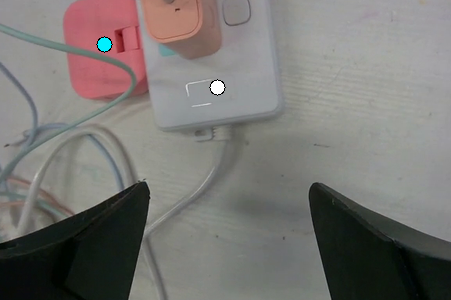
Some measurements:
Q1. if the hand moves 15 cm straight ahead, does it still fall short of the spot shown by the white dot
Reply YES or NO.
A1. NO

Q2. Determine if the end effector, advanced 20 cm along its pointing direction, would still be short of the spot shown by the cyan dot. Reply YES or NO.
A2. NO

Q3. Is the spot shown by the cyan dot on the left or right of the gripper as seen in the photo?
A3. left

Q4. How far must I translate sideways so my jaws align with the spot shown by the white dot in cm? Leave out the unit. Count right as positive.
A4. -0.7

